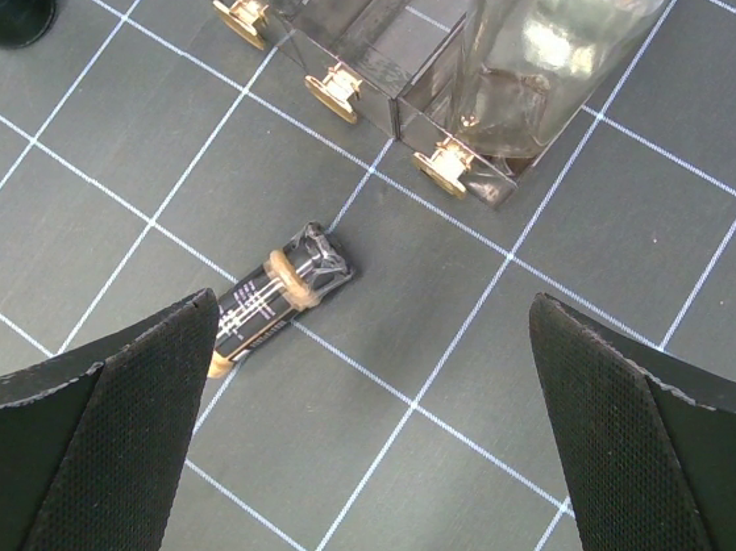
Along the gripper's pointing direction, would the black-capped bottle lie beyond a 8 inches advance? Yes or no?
Yes.
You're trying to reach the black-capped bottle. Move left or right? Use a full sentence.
With the gripper as reference, the black-capped bottle sits to the left.
